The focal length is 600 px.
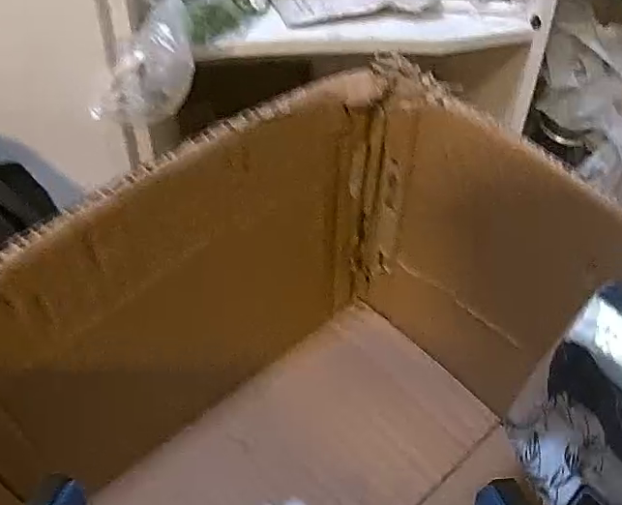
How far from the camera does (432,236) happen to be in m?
0.26

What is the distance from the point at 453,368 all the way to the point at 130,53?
1.487 feet

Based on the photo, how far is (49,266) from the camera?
0.17 meters

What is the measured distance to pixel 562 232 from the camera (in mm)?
204

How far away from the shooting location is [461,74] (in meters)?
0.93

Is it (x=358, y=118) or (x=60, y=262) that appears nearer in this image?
(x=60, y=262)

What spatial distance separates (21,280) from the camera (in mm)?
161

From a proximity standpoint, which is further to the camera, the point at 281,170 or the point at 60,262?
the point at 281,170

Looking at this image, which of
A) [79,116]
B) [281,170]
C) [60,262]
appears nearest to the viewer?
[60,262]

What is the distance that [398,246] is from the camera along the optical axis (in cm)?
28.0

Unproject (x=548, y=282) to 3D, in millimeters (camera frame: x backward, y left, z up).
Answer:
(-221, -93, -10)

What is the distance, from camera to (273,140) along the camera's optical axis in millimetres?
208

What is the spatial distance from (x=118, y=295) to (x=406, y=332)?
0.548 feet

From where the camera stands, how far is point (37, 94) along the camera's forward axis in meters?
0.58

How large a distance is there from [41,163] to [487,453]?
1.934ft

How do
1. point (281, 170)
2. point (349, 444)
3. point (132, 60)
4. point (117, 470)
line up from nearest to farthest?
point (281, 170), point (117, 470), point (349, 444), point (132, 60)

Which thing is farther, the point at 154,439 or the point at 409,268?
the point at 409,268

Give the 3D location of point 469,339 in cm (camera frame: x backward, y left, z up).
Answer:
(-27.6, -7.6, -4.0)

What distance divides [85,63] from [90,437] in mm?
464

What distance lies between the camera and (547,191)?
201 millimetres

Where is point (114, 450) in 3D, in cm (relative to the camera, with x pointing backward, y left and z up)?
(-23.9, 8.5, -8.5)

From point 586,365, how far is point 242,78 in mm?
919

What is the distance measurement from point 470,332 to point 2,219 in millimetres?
477
